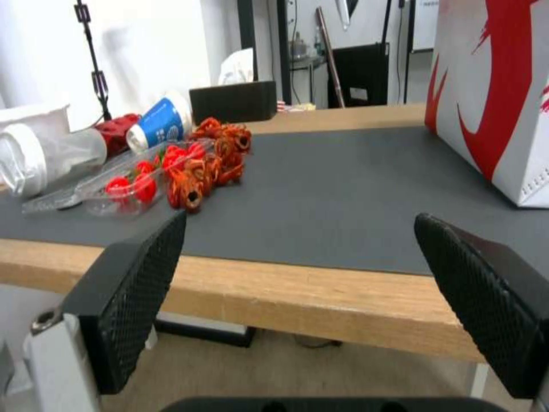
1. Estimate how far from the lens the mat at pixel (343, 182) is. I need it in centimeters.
That's 35.0cm.
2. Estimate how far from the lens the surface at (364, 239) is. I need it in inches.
Approximately 9.6in.
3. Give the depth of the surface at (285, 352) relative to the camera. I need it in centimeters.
I'd say 115.5cm.
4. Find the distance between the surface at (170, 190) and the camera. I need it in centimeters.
Around 36.3cm.
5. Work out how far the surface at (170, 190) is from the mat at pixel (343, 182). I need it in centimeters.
Close to 22.5cm.
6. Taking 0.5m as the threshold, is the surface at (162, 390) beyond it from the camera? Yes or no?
yes
